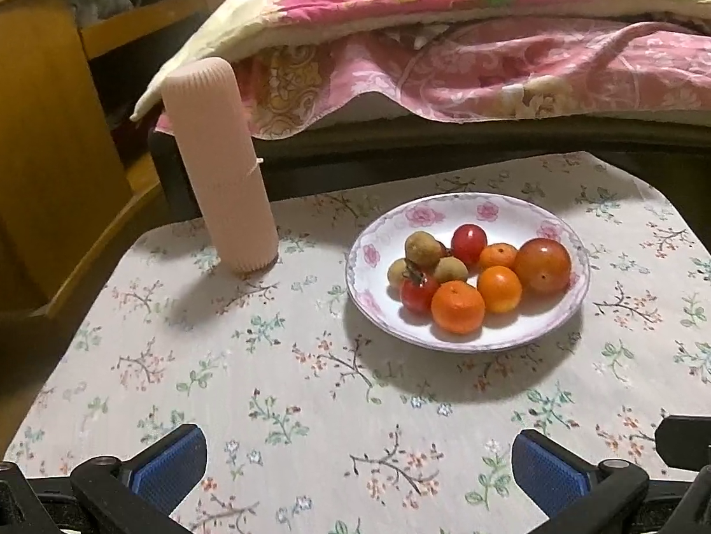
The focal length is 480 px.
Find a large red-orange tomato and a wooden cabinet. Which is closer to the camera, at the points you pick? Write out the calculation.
Large red-orange tomato: at (543, 265), depth ≈ 30.9 cm
Wooden cabinet: at (7, 130), depth ≈ 53.6 cm
Depths: 30.9 < 53.6
Closer: large red-orange tomato
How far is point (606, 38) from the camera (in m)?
0.351
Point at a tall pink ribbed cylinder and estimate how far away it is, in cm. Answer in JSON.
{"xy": [221, 165], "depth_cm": 34.0}
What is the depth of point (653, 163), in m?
0.405
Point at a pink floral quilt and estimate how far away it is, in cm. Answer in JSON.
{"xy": [523, 41], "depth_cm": 36.1}
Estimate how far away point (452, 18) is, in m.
0.361
